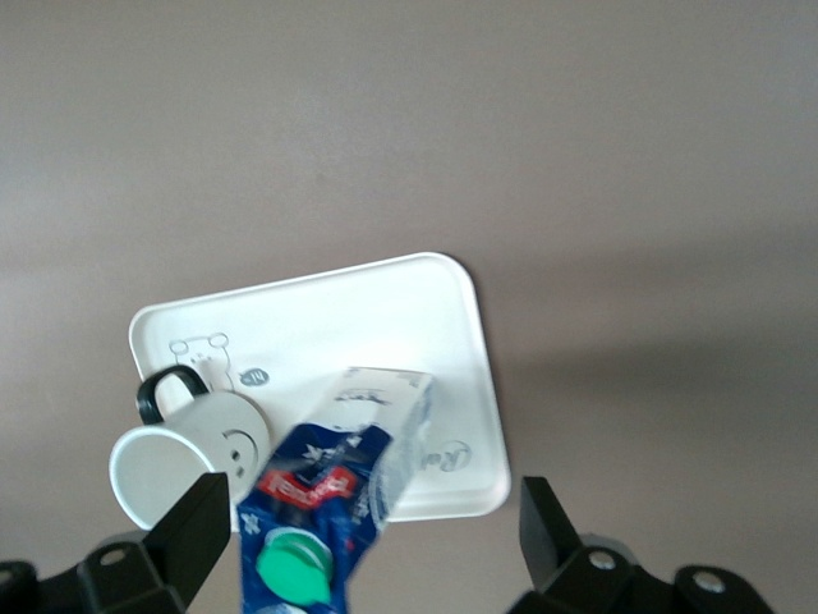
Input: If someone slid the cup at 217,434 farther out on the gripper's same side, would it move left or right as seen by the camera?
(A) right (B) left
Output: B
Input: Would turning the camera left swing it away from or toward the tray at 274,342?
(A) away from (B) toward
Output: B
